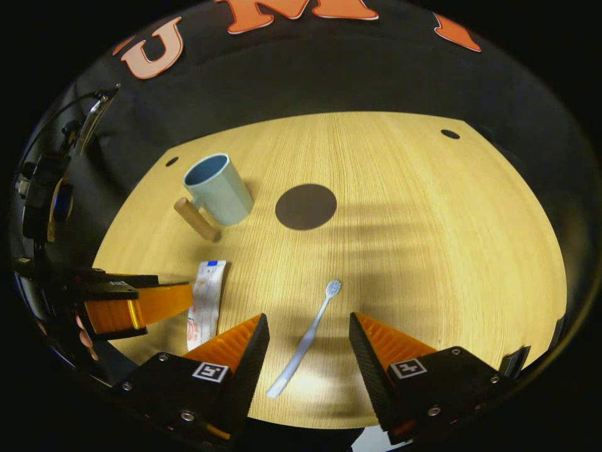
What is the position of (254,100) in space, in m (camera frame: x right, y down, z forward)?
(-0.127, -0.391, 0.439)

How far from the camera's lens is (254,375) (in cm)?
8.3

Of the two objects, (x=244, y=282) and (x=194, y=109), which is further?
(x=194, y=109)

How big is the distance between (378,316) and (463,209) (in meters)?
0.216

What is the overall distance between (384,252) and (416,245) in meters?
0.043

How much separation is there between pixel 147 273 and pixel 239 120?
511mm

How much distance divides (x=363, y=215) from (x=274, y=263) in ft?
0.440

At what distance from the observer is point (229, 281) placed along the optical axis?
9.05 inches

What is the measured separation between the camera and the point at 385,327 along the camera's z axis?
10.9cm

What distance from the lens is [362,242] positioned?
0.231 m

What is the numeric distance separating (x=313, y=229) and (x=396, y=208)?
0.118 m

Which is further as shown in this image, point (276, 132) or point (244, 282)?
point (276, 132)

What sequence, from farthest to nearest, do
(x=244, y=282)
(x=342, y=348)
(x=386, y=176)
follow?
(x=386, y=176)
(x=244, y=282)
(x=342, y=348)

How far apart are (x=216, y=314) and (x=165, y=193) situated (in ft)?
1.129

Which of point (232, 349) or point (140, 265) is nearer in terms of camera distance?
point (232, 349)

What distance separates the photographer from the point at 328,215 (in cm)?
26.3

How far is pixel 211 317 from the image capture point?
19.3 centimetres

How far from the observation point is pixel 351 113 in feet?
1.492

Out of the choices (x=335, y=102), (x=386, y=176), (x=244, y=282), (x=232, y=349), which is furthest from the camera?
(x=335, y=102)

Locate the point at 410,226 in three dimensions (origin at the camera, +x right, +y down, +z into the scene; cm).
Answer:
(14.0, 0.1, 23.0)

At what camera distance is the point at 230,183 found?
0.241m

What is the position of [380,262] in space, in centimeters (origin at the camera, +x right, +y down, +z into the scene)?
(9.1, 4.7, 21.1)

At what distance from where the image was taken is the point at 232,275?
23.5cm
